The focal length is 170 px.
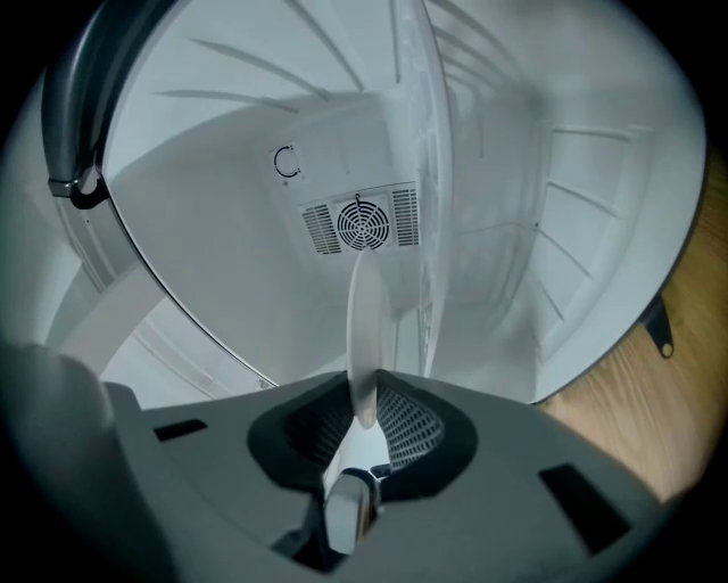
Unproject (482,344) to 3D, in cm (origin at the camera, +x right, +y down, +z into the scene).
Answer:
(19.6, 9.1, 24.5)

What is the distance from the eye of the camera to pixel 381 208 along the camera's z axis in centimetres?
23.2

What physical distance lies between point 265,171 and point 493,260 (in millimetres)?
394

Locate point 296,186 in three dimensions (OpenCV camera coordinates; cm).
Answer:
(-10.4, -15.8, 22.9)

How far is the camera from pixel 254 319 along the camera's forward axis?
21.3 centimetres

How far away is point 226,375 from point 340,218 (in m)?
2.951

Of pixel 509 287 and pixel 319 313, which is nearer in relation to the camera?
pixel 509 287

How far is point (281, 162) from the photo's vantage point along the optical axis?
205 millimetres

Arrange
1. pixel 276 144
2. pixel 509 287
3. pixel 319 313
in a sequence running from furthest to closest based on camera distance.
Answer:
pixel 319 313 → pixel 509 287 → pixel 276 144

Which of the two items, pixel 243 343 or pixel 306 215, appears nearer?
pixel 243 343

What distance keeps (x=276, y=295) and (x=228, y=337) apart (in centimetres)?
10.2

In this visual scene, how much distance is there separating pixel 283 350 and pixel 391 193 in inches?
11.50

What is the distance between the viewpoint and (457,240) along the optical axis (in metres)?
0.247

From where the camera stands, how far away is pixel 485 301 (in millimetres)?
297

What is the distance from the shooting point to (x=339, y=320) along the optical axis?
34.9cm

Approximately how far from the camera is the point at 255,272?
0.719 ft

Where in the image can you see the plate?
(367, 330)

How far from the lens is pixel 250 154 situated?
18.4 cm
